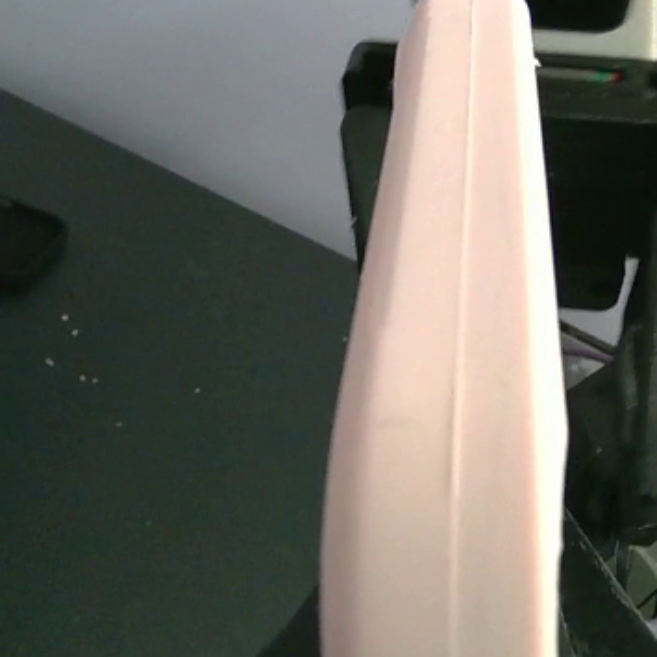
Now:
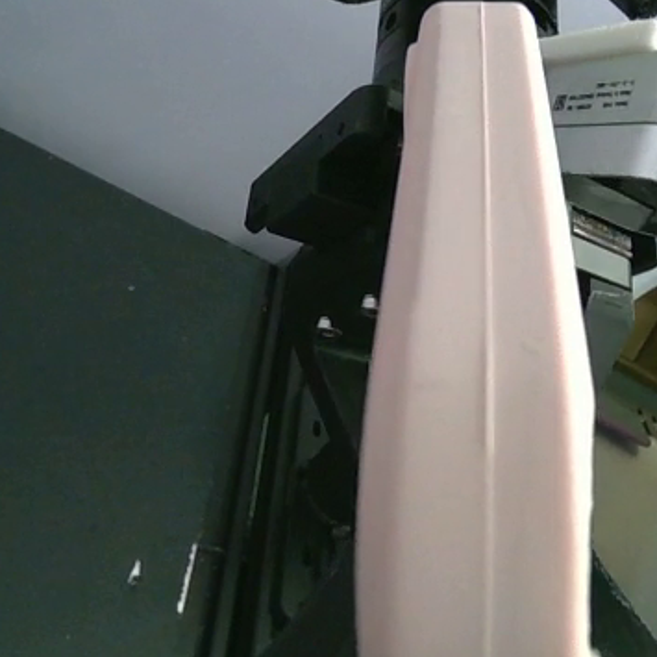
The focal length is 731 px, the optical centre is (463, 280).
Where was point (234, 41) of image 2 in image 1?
hidden
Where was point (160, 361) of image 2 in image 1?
hidden
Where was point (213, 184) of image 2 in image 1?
hidden
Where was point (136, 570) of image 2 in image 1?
hidden
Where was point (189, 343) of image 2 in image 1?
hidden
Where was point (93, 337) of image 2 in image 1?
[314, 385]
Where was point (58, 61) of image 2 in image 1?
[277, 138]
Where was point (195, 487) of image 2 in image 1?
hidden
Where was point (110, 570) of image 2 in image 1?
hidden
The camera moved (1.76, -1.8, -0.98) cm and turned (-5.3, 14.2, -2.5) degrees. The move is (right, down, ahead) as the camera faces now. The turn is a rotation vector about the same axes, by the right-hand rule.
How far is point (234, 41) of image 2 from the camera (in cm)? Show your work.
In image 1: hidden, so can't triangulate
Estimated depth: about 62.9 cm
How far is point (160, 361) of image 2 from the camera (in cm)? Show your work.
In image 1: hidden, so can't triangulate
Estimated depth: about 51.8 cm
